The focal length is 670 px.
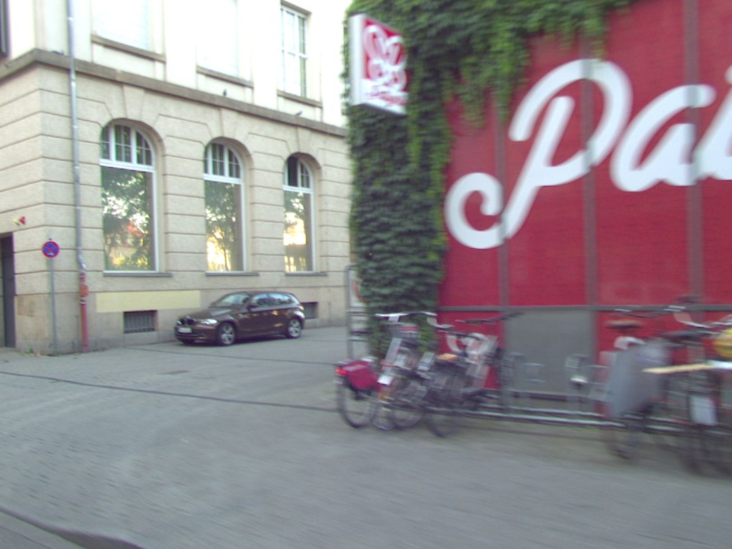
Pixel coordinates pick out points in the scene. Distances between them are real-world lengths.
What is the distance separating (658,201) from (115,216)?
14.9m

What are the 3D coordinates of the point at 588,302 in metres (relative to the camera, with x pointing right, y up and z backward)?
(2.40, -0.29, -7.39)

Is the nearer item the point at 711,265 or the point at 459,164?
the point at 711,265

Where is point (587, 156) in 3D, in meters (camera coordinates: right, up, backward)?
(2.38, 1.23, -7.39)

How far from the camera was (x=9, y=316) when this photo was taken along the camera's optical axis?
61.3ft

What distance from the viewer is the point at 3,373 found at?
13.4 m

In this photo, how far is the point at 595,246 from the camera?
7302 millimetres

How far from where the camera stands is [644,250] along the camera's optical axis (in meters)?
7.01

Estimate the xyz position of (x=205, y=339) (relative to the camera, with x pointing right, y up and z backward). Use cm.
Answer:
(-416, -164, -1710)

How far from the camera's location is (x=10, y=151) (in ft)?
56.1

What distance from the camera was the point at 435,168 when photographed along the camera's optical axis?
8.42m

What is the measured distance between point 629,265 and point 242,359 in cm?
960

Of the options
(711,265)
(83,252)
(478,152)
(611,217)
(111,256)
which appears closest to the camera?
(711,265)

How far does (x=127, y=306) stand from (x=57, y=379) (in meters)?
5.72

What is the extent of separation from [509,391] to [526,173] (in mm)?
2471

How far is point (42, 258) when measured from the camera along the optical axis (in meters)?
16.1

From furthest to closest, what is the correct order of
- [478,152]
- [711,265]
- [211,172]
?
[211,172]
[478,152]
[711,265]

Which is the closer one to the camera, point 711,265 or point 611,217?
point 711,265

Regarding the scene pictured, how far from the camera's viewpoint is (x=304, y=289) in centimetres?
2347

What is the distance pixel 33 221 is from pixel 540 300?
44.4ft

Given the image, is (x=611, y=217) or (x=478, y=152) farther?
(x=478, y=152)

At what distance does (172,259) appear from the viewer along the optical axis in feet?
62.5

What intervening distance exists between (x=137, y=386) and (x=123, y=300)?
718 centimetres
